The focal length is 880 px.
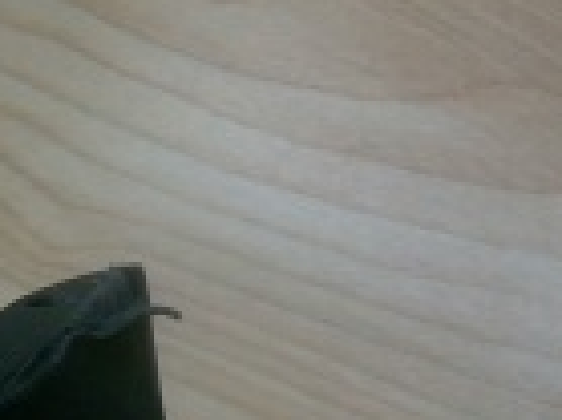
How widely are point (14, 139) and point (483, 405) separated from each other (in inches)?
4.25

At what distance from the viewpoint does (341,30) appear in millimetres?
189

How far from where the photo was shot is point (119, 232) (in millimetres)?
183

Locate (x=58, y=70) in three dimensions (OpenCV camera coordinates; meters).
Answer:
(-0.044, -0.028, 0.198)

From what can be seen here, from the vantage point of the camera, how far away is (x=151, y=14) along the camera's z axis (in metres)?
0.20

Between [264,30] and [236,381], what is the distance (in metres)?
0.07

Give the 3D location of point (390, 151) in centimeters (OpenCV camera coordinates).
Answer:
(2.2, -1.2, 17.7)

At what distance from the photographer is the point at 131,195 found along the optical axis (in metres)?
0.18

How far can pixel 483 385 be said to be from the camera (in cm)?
15.7

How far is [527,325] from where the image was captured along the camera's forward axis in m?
0.16

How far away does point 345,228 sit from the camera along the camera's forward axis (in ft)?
0.57

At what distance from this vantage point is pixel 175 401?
16.8 centimetres

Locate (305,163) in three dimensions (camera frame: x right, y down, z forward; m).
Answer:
(0.006, -0.009, 0.180)

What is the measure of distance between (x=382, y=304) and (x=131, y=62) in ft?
0.24

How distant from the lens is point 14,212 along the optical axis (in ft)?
0.62

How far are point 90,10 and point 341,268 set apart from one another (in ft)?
0.26
